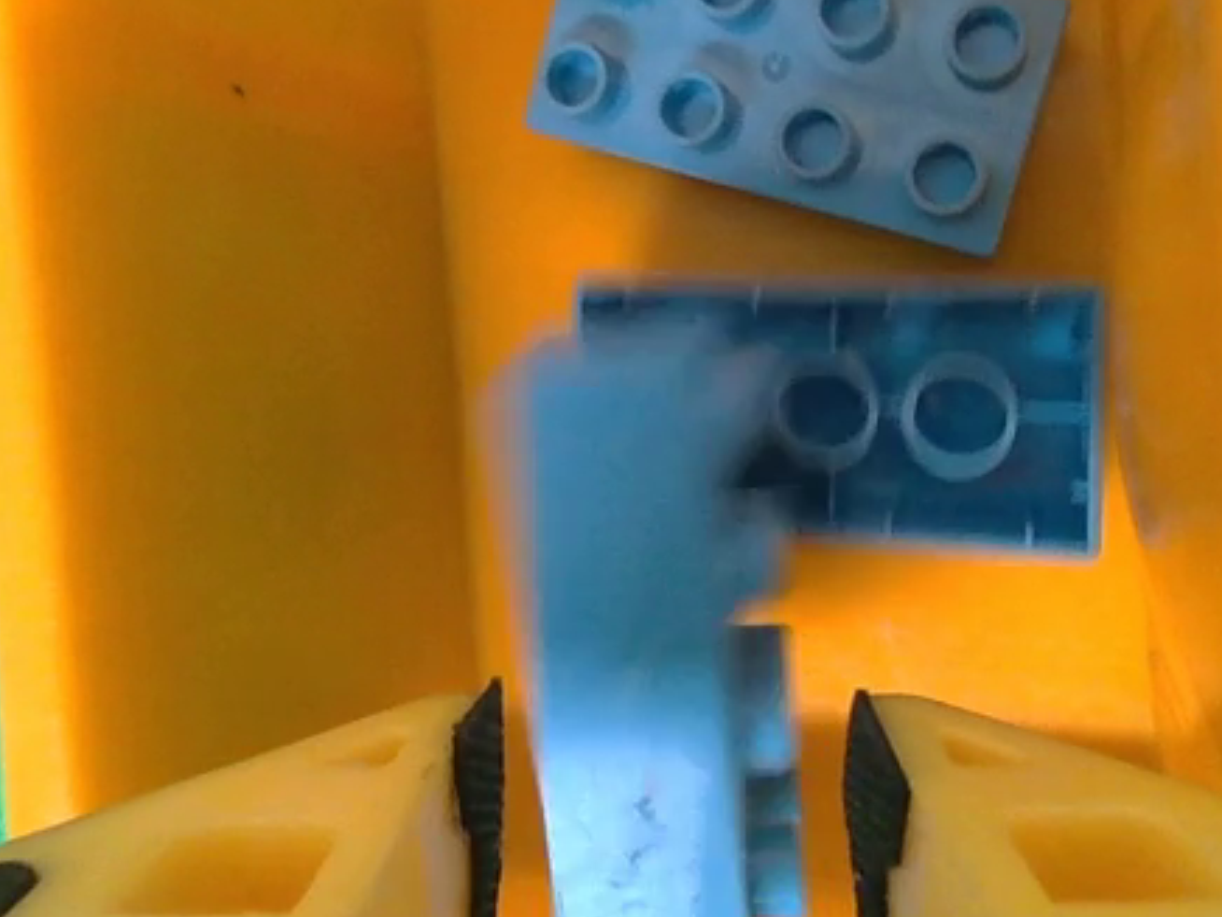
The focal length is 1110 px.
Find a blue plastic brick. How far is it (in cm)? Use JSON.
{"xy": [825, 79], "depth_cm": 13.4}
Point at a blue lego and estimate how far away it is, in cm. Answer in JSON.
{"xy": [662, 738], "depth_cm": 10.0}
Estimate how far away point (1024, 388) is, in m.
0.13
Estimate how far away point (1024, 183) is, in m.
0.15
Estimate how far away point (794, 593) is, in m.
0.16
